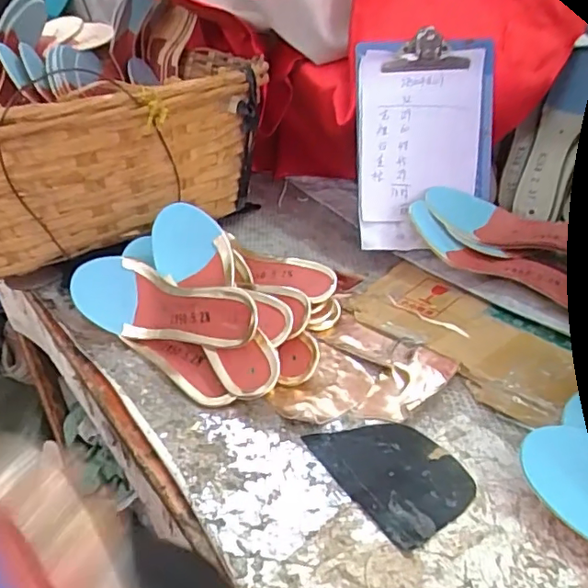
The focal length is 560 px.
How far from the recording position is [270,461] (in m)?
0.409

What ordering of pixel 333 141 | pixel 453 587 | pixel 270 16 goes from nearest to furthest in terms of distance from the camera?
pixel 453 587
pixel 270 16
pixel 333 141

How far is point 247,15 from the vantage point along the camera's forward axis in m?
0.712

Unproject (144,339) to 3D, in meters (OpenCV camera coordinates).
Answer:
(-0.139, 0.042, 0.523)

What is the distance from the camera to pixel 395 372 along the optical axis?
47.5 cm

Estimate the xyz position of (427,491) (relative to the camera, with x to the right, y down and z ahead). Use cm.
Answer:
(9.0, 13.2, 37.6)

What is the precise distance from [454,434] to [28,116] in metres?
0.429

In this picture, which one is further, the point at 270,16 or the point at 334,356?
the point at 270,16

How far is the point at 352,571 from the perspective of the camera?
1.095 ft

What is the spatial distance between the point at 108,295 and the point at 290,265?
178mm

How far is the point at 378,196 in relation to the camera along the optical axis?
23.78 inches

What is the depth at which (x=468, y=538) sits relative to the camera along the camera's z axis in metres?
0.347

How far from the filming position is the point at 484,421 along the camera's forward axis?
0.426 meters

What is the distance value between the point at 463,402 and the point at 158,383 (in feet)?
0.838

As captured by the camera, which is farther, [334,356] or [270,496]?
[334,356]

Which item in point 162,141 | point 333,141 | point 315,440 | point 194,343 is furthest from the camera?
point 333,141

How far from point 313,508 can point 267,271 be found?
0.835 ft

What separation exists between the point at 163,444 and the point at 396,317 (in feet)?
0.797

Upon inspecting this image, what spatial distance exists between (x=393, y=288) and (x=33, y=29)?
0.821 meters

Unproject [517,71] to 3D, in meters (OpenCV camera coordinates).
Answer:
(0.225, -0.224, 0.564)

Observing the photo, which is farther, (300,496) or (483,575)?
(300,496)

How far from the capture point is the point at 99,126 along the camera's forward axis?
49.7 centimetres

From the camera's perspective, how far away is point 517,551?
0.339 metres
